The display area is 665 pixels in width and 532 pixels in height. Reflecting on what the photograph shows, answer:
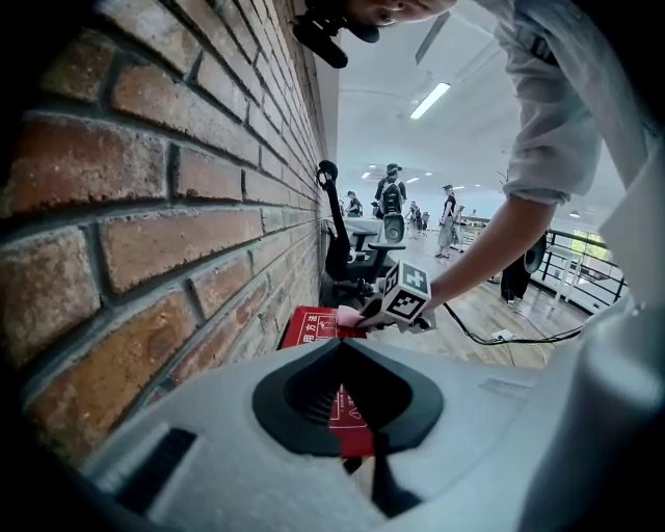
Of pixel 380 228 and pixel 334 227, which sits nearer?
pixel 334 227

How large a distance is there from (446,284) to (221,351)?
36.1 centimetres

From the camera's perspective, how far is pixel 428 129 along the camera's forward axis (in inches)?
101.24

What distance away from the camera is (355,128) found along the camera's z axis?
2778mm

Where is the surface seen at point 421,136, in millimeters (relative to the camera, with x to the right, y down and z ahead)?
(1934, -2895, 2721)

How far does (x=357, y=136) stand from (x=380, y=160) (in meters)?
0.78

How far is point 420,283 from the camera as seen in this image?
0.26 m

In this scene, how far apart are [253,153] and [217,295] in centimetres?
22.6

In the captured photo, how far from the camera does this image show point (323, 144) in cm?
124.0

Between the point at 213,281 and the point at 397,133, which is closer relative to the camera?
the point at 213,281

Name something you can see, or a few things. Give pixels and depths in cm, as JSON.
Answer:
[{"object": "cloth", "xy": [346, 316], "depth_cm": 37.8}, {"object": "box", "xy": [311, 326], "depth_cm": 37.7}]

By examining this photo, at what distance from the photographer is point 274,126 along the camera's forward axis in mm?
268

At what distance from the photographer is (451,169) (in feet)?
10.56

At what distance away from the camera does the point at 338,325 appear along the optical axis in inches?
15.30

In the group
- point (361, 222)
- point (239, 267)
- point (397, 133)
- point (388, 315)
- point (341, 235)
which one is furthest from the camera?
point (397, 133)

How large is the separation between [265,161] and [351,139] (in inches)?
149.78

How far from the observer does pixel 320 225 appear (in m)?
1.32

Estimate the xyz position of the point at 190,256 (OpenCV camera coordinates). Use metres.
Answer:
(-0.136, -0.007, 0.116)
